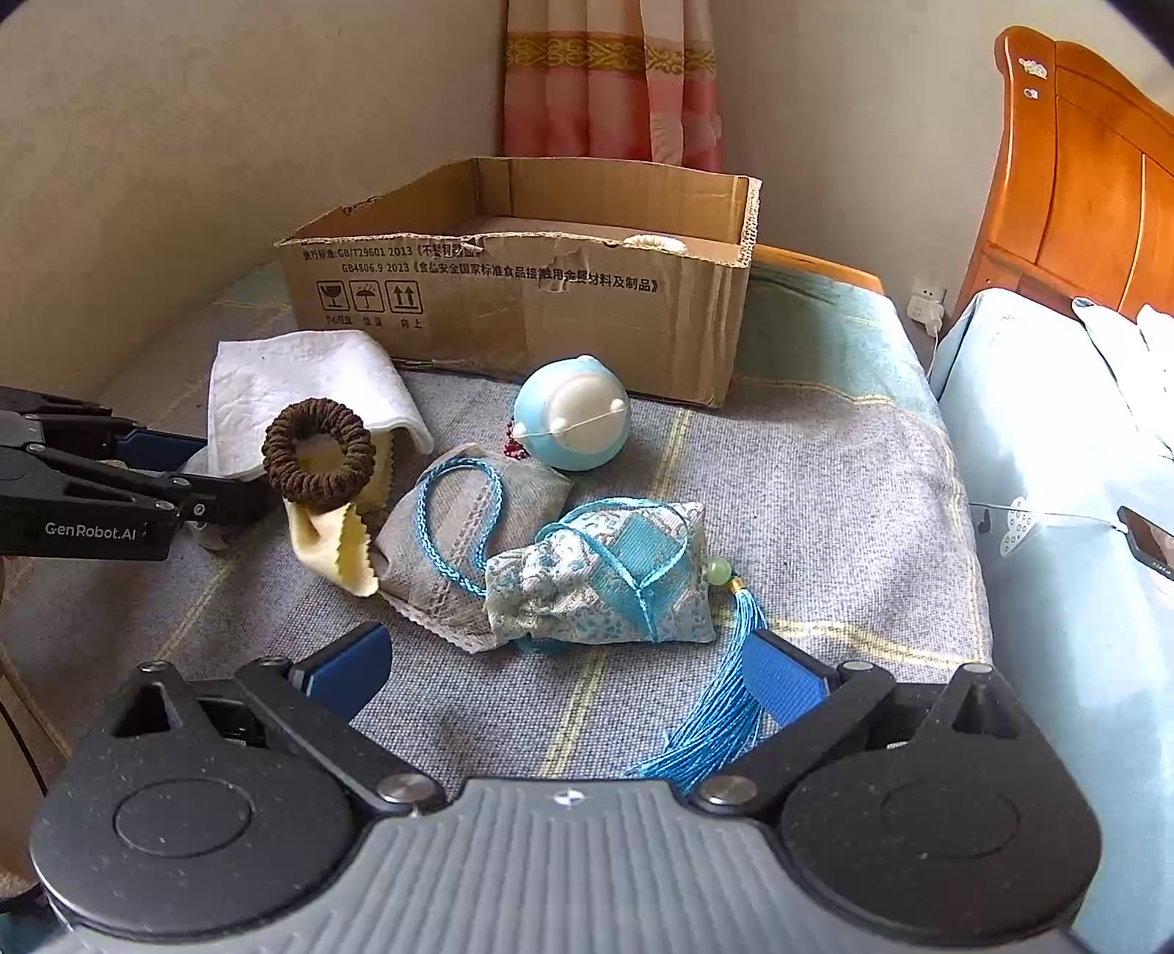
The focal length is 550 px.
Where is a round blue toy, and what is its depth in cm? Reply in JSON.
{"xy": [572, 409], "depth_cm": 20.0}
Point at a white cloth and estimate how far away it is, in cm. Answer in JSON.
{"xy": [258, 379], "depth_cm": 22.8}
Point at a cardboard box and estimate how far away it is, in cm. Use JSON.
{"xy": [491, 266], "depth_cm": 23.1}
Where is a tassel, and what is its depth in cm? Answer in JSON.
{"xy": [719, 730], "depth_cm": 14.5}
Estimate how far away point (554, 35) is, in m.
0.612
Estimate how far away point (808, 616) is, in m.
0.177
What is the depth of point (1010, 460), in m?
0.597
